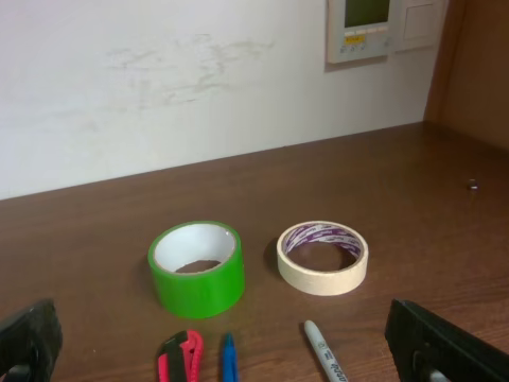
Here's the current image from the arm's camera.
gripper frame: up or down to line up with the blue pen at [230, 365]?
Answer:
To aim directly at the blue pen at [230, 365], the end effector must shift, in its own frame, down.
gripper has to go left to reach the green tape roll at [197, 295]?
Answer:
yes
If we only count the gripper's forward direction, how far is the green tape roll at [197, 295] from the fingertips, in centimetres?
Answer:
16.7 cm more.
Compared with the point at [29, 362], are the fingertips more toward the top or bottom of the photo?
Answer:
The fingertips are closer to the top edge than the point at [29, 362].
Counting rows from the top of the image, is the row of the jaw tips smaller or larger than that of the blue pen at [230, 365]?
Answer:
The row number is smaller for the jaw tips.
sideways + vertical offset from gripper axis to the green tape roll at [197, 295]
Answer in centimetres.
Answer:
Shift 2.6 cm to the left and 14.1 cm down.
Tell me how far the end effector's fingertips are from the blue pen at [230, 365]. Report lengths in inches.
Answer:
7.7 in away.
